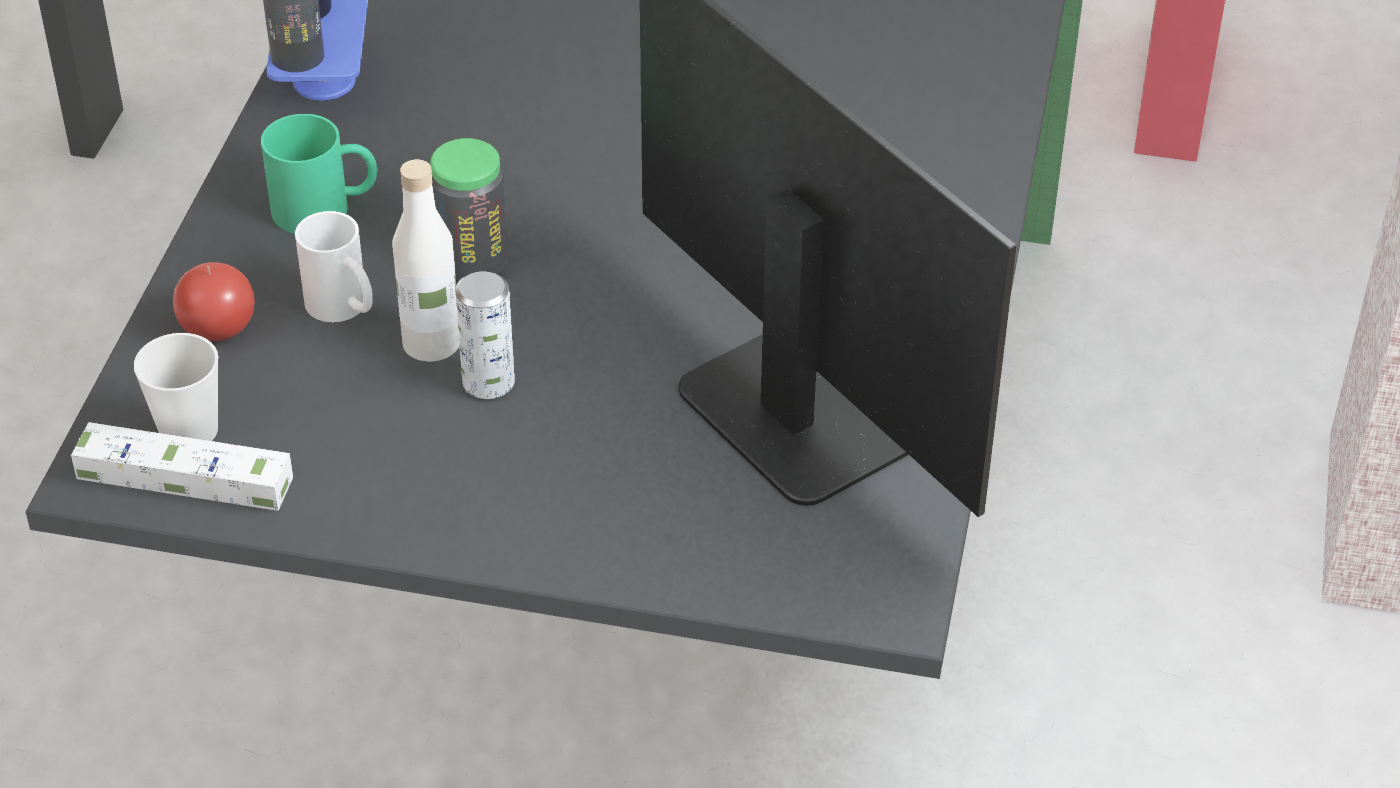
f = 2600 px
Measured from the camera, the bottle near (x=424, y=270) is 2.60m away.
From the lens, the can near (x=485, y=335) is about 2.58m away.
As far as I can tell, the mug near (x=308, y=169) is 2.77m from the camera.
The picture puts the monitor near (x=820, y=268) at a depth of 2.46m.
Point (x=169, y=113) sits 4.21m from the camera.
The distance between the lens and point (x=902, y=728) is 3.32m.
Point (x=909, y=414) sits 2.44m from the camera.
